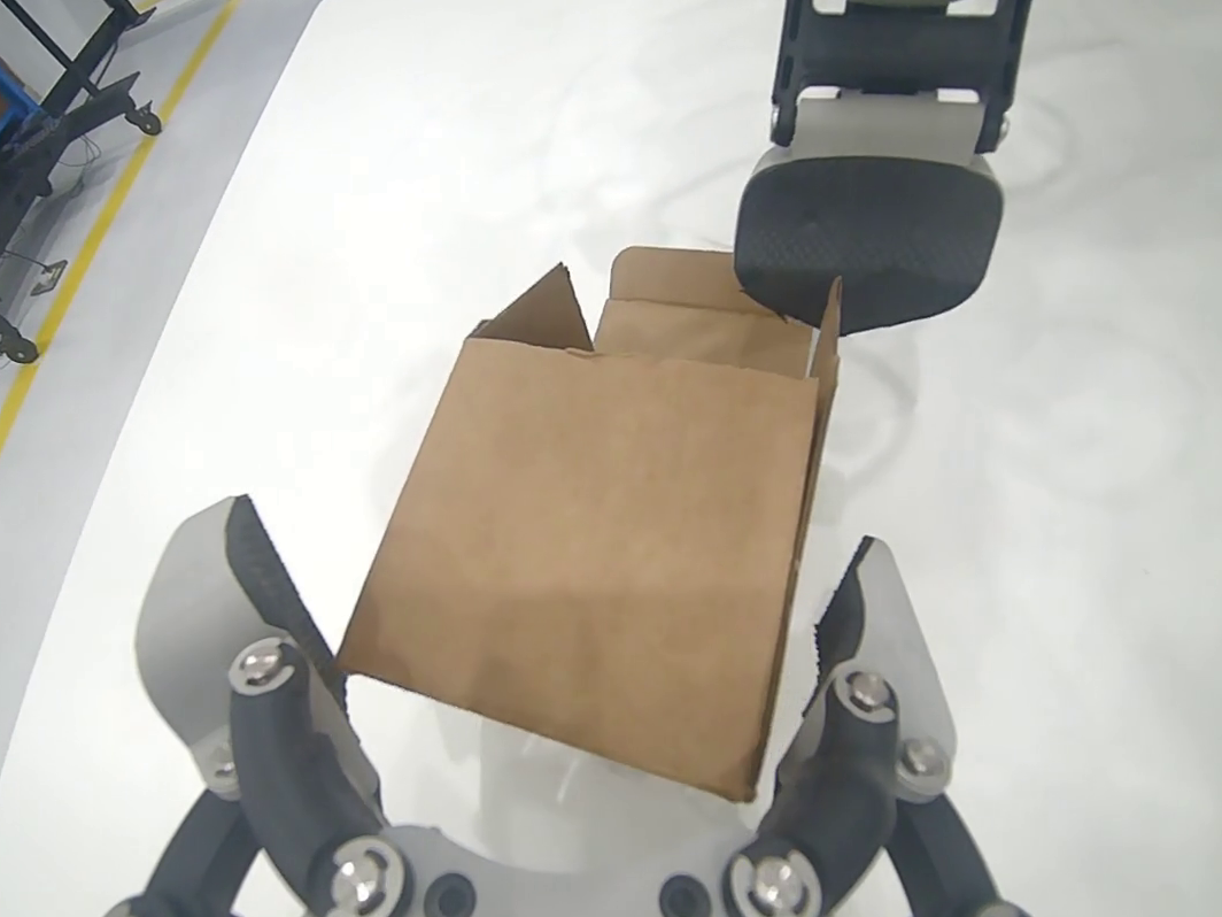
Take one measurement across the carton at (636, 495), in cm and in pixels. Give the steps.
Actual size ≈ 8.3 cm
Edge pixels: (429, 425), (802, 552)
Size in pixels = √((802 - 429)² + (552 - 425)²) = 394 px
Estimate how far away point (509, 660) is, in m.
0.101
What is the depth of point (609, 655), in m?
0.096
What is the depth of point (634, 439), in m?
0.108
